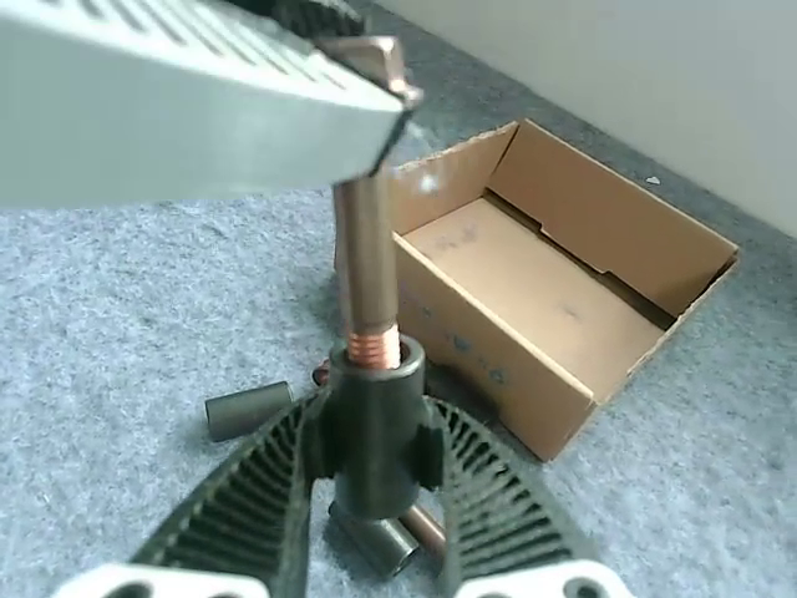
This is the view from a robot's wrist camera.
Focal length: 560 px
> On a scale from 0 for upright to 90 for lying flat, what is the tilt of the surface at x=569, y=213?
About 23 degrees
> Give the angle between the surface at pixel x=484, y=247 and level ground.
About 1 degree
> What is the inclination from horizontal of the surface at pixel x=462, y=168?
About 86 degrees
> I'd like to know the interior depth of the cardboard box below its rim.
About 2 inches
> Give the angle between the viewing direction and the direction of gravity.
About 44 degrees
